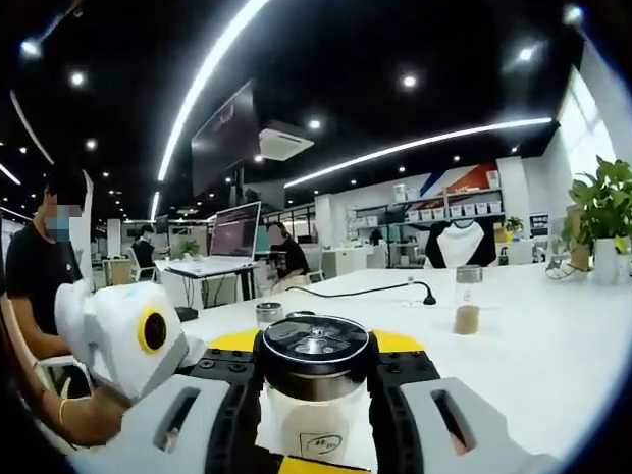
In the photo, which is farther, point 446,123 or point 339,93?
point 446,123

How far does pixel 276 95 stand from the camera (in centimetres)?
239.8

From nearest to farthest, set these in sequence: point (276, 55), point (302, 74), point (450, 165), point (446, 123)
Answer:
1. point (276, 55)
2. point (302, 74)
3. point (446, 123)
4. point (450, 165)

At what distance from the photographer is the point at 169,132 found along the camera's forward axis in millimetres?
2573

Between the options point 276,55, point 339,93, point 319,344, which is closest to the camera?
point 319,344

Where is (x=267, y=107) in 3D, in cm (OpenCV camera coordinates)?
(-69.6, -186.1, 263.7)

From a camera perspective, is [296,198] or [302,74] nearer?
[302,74]

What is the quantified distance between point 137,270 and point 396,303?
11.946 feet

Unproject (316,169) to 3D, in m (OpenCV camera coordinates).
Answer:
(0.012, -1.663, 5.143)

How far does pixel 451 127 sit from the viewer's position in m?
3.178

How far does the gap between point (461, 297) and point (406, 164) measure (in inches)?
220.25

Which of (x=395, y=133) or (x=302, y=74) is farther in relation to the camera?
(x=395, y=133)

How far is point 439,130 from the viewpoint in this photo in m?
3.350

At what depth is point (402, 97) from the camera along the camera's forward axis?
2.487 meters

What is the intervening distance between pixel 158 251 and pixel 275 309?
3.760 metres

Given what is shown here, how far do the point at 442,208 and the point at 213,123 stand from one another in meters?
5.016

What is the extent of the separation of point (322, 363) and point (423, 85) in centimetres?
333.8

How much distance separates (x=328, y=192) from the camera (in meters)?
5.984

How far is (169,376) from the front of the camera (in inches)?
3.65

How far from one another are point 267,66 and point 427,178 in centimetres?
471.8

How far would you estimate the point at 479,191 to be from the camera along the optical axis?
149.38 inches

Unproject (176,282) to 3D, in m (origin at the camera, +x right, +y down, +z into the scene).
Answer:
(-1.302, 0.432, 1.680)

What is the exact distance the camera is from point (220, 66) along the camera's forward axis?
1.662 meters
